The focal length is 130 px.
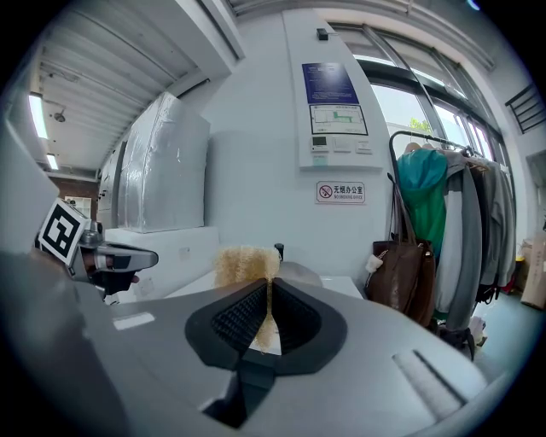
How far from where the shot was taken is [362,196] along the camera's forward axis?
0.561 metres

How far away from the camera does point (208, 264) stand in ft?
2.167

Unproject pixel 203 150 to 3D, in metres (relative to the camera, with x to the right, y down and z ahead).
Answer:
(-0.415, -0.411, 0.687)

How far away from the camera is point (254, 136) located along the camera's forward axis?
704 mm

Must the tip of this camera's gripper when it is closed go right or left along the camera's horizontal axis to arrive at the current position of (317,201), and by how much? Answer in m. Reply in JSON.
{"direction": "right", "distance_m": 0.240}

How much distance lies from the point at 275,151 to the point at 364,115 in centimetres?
54.6

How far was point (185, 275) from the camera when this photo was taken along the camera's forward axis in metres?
0.507

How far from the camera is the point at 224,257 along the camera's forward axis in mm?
122

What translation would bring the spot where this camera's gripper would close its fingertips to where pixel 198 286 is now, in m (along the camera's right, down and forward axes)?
(-0.312, 0.247, 0.375)

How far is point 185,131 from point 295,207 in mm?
720

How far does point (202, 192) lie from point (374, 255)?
0.971m

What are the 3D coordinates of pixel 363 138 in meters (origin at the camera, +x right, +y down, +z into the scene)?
(0.463, -0.399, 0.510)

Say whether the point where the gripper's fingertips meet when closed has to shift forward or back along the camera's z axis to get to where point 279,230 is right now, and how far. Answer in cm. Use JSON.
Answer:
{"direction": "forward", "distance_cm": 56.6}

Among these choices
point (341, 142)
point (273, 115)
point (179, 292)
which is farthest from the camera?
point (273, 115)

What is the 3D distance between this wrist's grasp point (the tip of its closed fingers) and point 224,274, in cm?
4.0

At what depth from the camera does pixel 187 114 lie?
518mm

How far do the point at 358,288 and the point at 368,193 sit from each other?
1.619ft

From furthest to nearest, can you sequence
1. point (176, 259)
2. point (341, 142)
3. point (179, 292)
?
point (341, 142) > point (176, 259) > point (179, 292)

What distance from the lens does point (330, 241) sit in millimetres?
602

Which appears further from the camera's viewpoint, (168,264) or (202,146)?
(202,146)

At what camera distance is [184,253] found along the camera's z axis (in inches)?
20.44

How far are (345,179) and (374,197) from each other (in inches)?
6.71

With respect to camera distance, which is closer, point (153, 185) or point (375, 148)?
point (153, 185)

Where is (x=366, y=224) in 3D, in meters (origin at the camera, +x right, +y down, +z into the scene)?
(0.469, 0.031, 0.553)

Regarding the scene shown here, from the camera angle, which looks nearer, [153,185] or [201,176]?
[153,185]

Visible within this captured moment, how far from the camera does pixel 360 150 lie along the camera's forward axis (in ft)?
1.692

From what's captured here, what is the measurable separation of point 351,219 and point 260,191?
0.492m
